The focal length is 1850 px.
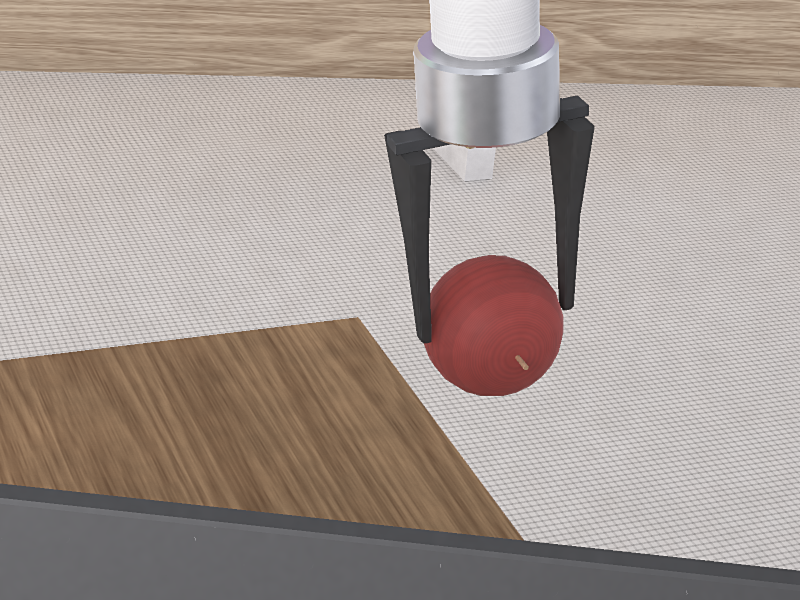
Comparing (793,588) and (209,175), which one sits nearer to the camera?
(793,588)

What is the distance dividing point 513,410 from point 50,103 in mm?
1363

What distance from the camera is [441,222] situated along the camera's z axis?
3.387 m

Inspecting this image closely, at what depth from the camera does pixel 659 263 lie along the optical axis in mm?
3315

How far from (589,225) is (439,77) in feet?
8.681

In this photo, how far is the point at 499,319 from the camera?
0.868m

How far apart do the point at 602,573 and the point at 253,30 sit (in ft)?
11.519

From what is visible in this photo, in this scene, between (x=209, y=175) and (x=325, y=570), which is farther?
(x=209, y=175)

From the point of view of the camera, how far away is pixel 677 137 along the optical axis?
383.4cm

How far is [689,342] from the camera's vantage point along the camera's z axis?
10.064 ft

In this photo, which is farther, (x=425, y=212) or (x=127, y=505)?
(x=425, y=212)

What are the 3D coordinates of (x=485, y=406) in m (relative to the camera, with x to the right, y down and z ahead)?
(0.131, 0.163, 2.835)

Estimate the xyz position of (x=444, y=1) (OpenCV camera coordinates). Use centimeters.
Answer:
(1.9, -12.8, 79.5)

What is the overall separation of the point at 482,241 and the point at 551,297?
96.45 inches

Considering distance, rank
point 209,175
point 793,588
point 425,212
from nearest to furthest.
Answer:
point 793,588 < point 425,212 < point 209,175

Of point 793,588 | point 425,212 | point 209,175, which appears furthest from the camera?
point 209,175

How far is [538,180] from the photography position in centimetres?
358.6

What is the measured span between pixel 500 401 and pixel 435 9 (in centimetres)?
207.2

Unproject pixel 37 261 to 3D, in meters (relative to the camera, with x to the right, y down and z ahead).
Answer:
(-0.611, -0.065, 3.123)

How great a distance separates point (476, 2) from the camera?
31.01 inches

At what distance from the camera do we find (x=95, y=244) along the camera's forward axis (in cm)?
319.6

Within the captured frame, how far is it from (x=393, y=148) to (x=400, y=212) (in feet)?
0.125

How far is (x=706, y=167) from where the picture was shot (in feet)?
12.174
